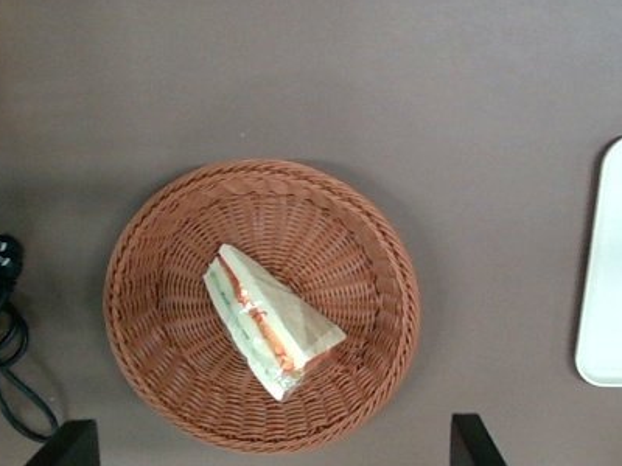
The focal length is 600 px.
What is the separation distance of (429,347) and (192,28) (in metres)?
0.391

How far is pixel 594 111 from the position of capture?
554 millimetres

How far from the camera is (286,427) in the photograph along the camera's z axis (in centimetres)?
61.4

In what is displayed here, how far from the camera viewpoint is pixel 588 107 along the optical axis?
21.78 inches

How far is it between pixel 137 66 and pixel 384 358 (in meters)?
0.363

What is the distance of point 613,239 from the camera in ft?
1.909

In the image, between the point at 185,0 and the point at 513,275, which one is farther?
the point at 513,275

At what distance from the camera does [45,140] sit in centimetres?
59.2

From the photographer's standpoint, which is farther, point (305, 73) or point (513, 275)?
point (513, 275)

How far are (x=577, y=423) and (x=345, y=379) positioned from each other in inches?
10.30

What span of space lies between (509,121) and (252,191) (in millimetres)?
253

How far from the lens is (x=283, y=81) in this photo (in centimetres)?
56.5

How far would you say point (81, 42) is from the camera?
0.567 m

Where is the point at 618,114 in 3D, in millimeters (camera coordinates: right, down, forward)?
(293, -114, 553)

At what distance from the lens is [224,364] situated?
629 millimetres

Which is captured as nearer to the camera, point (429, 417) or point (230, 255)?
point (230, 255)

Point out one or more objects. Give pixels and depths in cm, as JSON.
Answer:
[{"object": "basket", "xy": [164, 311], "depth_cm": 61.7}, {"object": "sandwich", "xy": [271, 323], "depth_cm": 51.9}]

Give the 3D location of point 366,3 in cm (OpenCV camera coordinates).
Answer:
(5.1, -20.9, 54.3)
